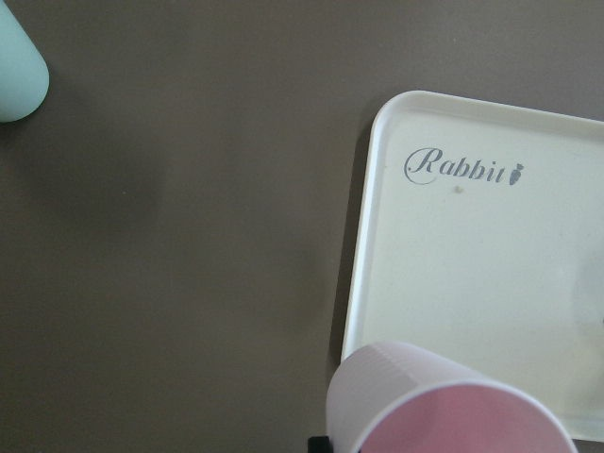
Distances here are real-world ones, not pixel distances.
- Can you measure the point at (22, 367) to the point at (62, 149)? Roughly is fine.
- 14 cm
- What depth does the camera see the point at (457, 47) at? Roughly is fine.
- 32 cm
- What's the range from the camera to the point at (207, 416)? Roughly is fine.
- 29 cm
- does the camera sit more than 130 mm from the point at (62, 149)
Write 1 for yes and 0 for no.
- 1
